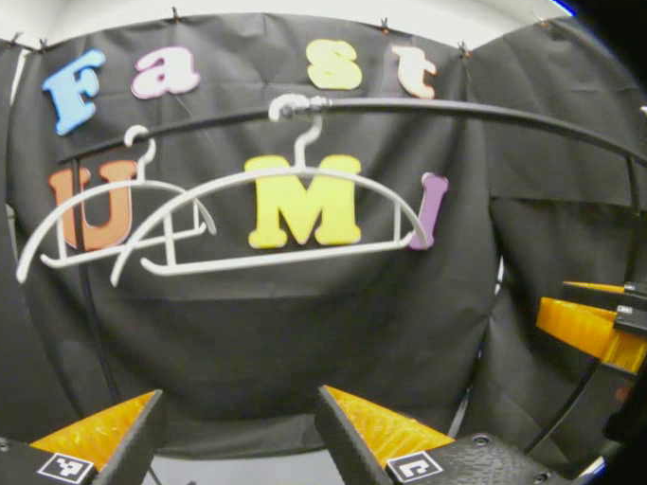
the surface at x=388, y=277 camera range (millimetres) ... 898
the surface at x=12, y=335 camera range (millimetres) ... 501
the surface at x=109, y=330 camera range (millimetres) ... 728
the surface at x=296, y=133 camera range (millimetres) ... 795
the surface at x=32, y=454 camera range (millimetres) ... 36
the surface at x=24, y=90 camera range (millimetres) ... 543
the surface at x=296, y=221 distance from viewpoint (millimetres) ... 808
